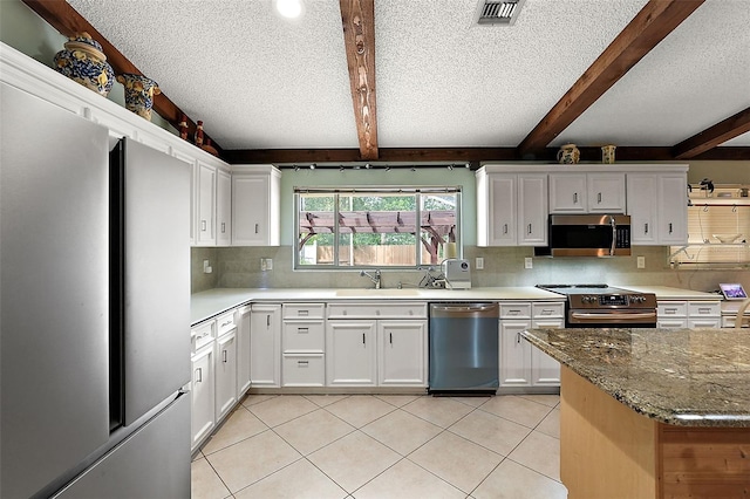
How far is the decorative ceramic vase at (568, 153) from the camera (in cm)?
327.3
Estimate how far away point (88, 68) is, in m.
1.496
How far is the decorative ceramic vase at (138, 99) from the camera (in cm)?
190.5
